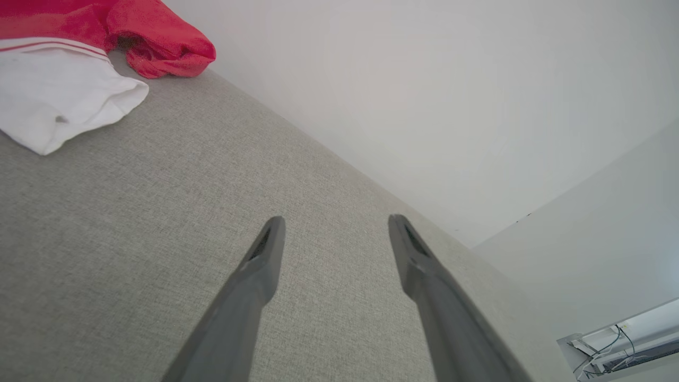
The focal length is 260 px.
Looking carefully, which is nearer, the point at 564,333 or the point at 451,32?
the point at 451,32

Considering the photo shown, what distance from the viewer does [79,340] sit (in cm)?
12.8

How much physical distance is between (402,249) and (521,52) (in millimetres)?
592

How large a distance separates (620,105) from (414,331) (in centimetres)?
68.5

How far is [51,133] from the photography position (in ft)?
0.56

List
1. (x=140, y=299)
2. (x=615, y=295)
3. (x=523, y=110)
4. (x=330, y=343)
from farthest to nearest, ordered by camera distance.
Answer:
(x=615, y=295)
(x=523, y=110)
(x=330, y=343)
(x=140, y=299)

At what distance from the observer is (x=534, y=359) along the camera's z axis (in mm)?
368

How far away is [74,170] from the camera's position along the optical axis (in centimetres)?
17.5

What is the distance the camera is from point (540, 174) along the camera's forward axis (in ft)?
2.15

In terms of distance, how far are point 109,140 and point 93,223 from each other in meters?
0.08

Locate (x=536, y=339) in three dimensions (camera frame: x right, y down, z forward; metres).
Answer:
(0.329, 0.259, 0.418)

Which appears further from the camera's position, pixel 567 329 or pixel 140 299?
pixel 567 329

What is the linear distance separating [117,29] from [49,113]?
0.478 feet

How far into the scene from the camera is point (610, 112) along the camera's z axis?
0.55m

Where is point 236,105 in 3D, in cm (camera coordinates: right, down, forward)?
(-13.7, -10.6, 35.5)

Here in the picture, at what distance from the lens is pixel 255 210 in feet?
0.80

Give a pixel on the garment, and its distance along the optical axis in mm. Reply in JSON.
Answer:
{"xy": [69, 80], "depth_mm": 202}

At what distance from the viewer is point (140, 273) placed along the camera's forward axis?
0.529ft
